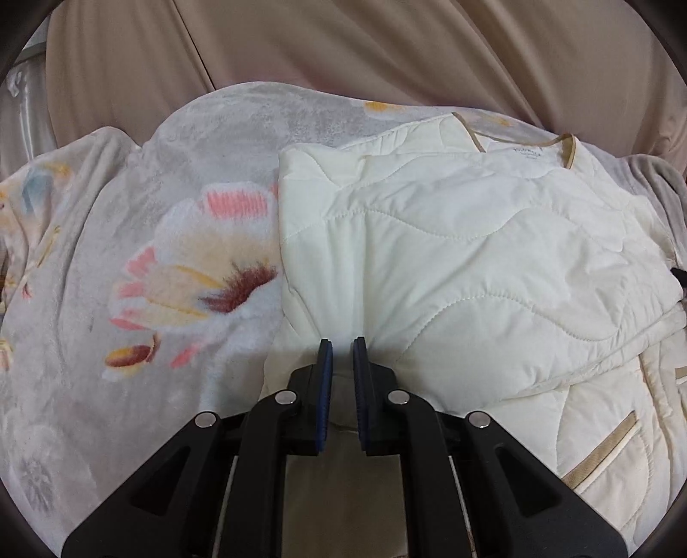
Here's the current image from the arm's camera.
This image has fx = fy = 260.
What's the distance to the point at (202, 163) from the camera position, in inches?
10.0 inches
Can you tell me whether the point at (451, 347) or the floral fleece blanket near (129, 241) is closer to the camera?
The point at (451, 347)
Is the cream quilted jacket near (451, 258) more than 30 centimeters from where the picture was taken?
No
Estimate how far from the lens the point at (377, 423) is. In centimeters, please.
7.4 centimeters
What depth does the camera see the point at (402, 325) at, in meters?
0.132 meters
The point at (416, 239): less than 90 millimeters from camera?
No
